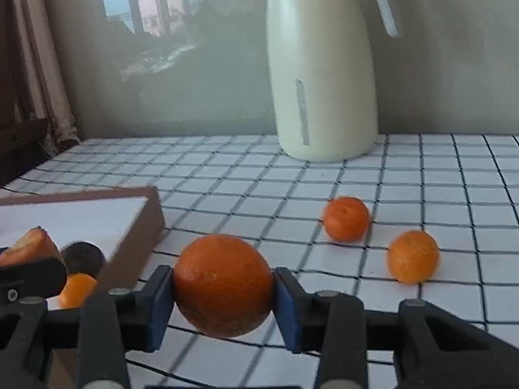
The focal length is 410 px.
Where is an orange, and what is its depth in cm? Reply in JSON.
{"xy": [222, 280], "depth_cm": 12.4}
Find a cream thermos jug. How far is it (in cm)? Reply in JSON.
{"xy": [321, 75], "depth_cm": 44.3}
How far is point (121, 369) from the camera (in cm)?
6.3
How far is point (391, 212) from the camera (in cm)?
35.7
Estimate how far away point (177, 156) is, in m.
0.60
